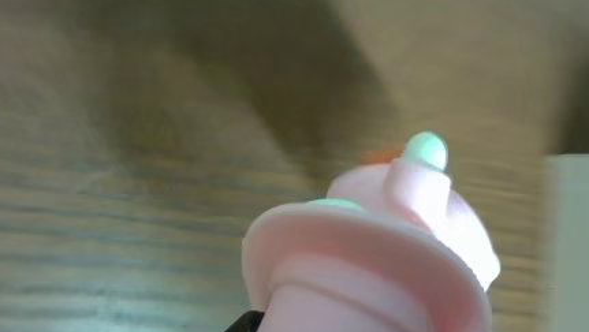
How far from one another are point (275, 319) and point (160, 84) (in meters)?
0.159

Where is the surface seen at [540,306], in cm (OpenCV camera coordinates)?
(16.0, 9.2, 27.1)

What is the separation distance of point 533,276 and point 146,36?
267mm

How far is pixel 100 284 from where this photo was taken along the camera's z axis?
8.12 inches

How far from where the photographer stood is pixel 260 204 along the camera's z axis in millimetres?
226

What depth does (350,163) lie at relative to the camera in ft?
0.788

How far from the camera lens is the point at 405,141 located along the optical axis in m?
0.250

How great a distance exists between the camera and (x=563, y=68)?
28.3cm

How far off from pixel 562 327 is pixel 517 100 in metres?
0.145

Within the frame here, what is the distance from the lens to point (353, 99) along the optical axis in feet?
0.788

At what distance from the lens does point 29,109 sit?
0.199 meters

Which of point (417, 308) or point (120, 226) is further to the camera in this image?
point (120, 226)

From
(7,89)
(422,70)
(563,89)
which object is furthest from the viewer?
(563,89)

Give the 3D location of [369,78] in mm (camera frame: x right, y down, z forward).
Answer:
(42, -48, 243)

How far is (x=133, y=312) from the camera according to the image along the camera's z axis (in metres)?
0.210

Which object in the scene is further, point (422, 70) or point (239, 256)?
point (422, 70)

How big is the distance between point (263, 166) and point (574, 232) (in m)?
0.198

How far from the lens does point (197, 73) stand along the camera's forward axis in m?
0.218

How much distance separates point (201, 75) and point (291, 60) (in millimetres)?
46

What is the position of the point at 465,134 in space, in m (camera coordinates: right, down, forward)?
(0.104, -0.019, 0.261)

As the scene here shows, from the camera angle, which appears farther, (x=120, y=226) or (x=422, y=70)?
(x=422, y=70)

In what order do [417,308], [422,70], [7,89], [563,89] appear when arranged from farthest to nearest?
[563,89] → [422,70] → [7,89] → [417,308]

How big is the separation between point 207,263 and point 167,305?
0.086 ft
